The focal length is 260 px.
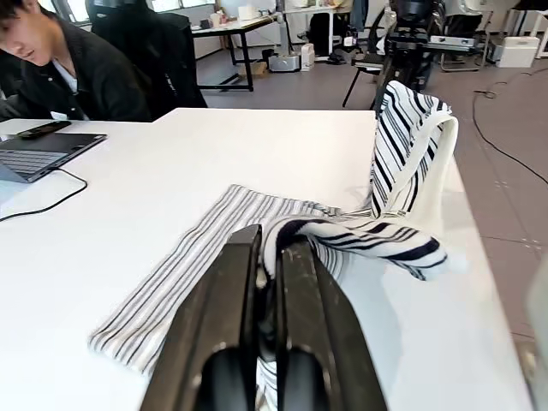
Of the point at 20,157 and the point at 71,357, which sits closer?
the point at 71,357

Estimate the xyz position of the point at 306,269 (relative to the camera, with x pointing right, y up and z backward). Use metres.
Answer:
(0.008, -0.013, -0.068)

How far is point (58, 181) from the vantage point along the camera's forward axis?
1.820 feet

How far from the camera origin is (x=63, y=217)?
1.508ft

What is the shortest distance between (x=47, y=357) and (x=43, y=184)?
1.427 ft

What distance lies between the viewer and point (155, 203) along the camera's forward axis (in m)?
0.466

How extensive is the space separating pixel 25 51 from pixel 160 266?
0.856 m

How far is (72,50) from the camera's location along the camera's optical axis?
795mm

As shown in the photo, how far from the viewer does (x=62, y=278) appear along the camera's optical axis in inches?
13.91

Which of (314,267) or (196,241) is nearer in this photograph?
(314,267)

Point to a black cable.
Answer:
(56,204)

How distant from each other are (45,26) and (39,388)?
963 millimetres

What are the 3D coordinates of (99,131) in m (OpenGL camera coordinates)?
(-0.521, 0.262, -0.767)

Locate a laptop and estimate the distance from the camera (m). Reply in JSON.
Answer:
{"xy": [38, 154], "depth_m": 0.659}

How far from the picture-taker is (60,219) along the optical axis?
45.4cm

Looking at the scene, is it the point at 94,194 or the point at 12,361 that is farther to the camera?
the point at 94,194

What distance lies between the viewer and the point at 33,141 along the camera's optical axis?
0.731 meters

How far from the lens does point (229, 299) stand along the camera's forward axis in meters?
0.061

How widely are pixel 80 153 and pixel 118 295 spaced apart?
517 millimetres
